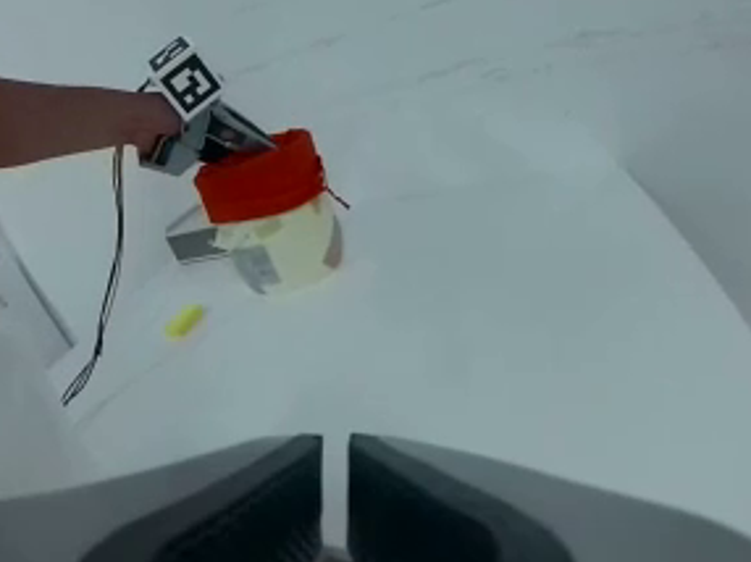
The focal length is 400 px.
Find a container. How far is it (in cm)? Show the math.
Position in the image: (266, 203)
Edges: (217, 236), (325, 197)
Size in the image = √((325 - 217)² + (236 - 197)²) = 115 px
Physical size ≈ 15.9 cm
Distance = focal length × physical size / size in the image = 400 × 15.9 / 115 = 55.3 cm
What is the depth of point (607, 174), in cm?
54.8
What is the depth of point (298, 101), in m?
0.713
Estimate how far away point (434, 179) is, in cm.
71.4
